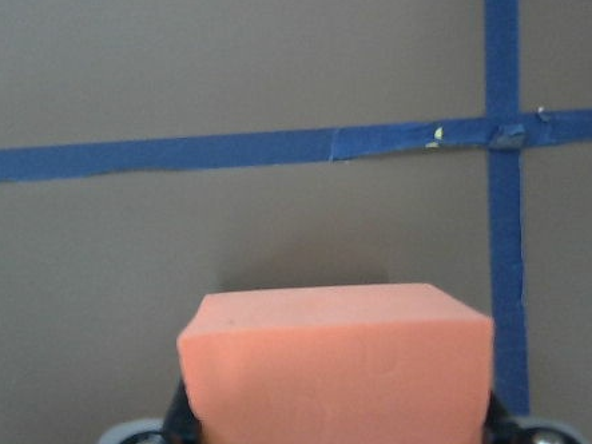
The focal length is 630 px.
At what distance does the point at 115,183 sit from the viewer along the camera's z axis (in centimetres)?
18.6

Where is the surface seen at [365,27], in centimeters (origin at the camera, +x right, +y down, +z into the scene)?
(2.0, -5.7, 18.4)

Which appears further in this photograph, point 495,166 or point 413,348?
point 495,166

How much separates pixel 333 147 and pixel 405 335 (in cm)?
7.7

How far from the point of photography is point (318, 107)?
0.185 meters

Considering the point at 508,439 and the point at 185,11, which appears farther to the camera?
the point at 185,11

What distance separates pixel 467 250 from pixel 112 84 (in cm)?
11.6

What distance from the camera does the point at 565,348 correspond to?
18.7 cm

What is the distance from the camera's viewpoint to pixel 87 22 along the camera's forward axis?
18.4 cm

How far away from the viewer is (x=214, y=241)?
0.610 ft

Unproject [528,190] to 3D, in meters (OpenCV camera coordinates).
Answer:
(0.068, -0.009, 0.186)

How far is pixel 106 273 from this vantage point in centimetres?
18.6

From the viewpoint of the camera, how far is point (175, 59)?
0.185 meters

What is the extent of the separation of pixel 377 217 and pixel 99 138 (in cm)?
8.6

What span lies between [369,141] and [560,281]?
70 mm

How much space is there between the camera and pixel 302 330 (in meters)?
0.122

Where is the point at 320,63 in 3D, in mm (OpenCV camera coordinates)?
(7, -46, 185)

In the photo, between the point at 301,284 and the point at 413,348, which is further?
the point at 301,284

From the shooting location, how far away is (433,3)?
7.26 inches

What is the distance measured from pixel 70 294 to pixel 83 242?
0.016 metres
